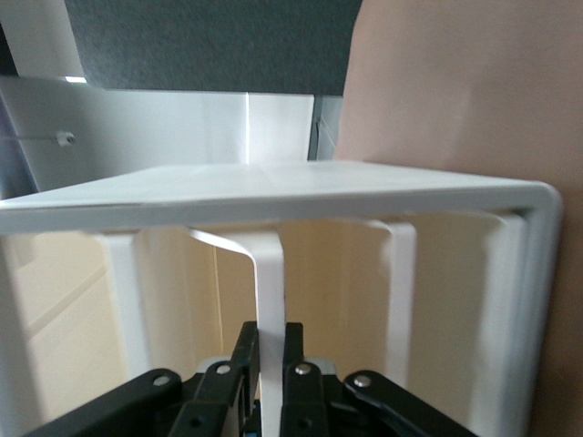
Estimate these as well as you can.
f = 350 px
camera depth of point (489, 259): 8.2 in
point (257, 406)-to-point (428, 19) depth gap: 6.2 in
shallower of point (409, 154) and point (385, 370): Point (385, 370)
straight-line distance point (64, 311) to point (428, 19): 14.8 in
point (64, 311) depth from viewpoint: 8.4 in
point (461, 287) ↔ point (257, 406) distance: 6.0 in
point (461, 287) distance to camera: 9.2 in
